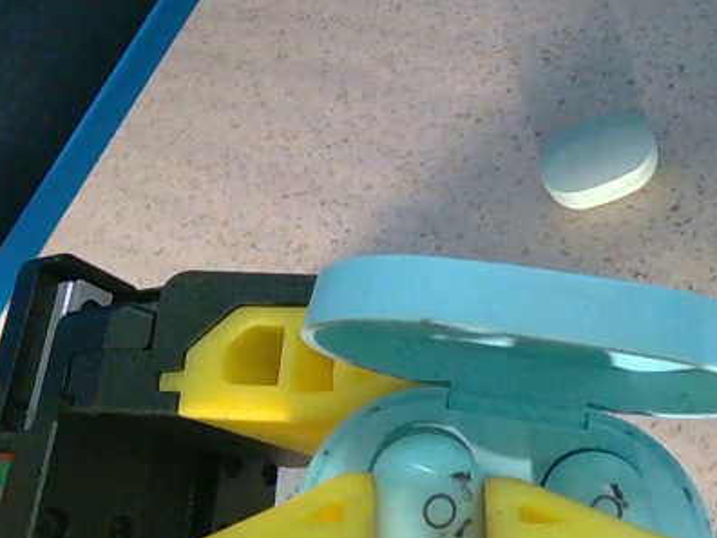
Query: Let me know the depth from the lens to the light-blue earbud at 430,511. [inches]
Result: 3.4 inches
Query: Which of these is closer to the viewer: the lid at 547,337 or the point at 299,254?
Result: the lid at 547,337
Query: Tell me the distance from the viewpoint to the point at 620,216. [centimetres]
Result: 35.1 centimetres
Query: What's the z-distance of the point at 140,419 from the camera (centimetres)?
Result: 13.0 centimetres
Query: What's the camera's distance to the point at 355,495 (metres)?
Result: 0.084 metres
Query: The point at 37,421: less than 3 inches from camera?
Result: no
